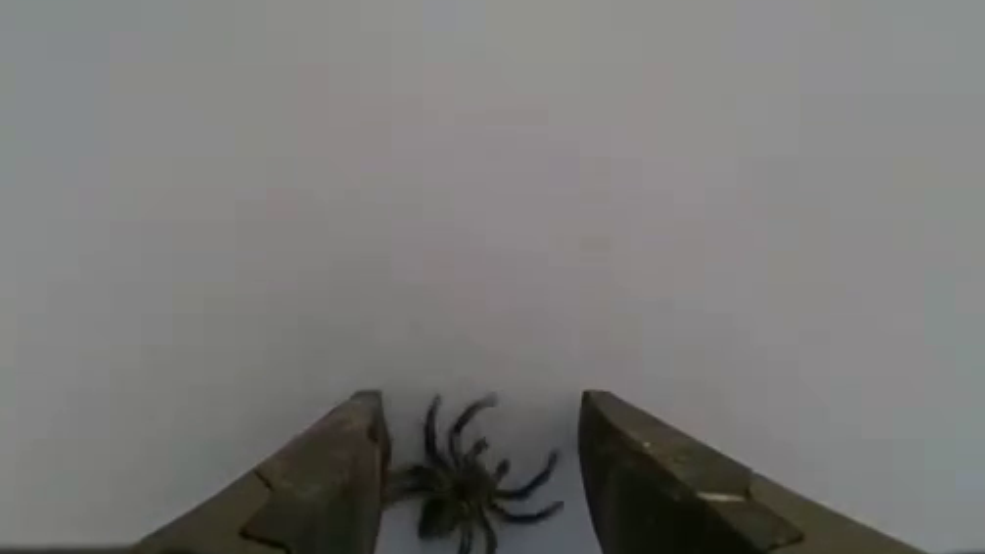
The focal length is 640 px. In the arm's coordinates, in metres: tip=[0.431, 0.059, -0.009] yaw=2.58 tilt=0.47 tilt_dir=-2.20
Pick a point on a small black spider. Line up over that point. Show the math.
Small black spider: at (467, 496)
Going straight down, the gripper lands at: (480, 425)
Error right in the image ≈ -0.003 m
Error up in the image ≈ -0.011 m
Image right, in the arm's axes = (cos(yaw), sin(yaw)) = (cos(2.58), sin(2.58)) = (-0.846, 0.533)
Image up, in the arm's axes = (-sin(yaw), cos(yaw)) = (-0.533, -0.846)
Move = error right × image right + error up × image up = -0.003 × (-0.846, 0.533) + (-0.011) × (-0.533, -0.846) = (0.008, 0.008) m
Goal = tip + move = (0.431, 0.059) + (0.008, 0.008) = (0.439, 0.067) m
Length of the move = √(0.008² + 0.008²) = 0.011 m
Already lined up (within 0.02 m)? 0.011 < 0.02, so yes
